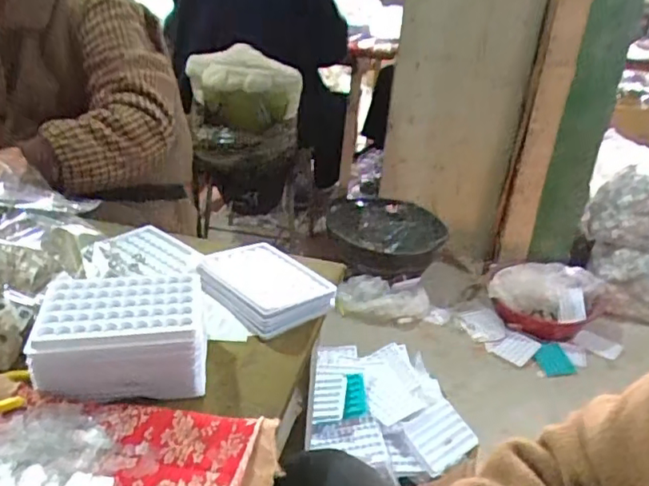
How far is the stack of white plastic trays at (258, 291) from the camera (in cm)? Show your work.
Edge pixels: (209, 254), (313, 319)
Physical size: about 12.9 cm
Size in the image = sqrt((313 - 209)^2 + (319 - 254)^2) = 123 px
Focal length: about 570 px
Distance = focal length * physical size / size in the image = 570 * 12.9 / 123 = 59.8 cm
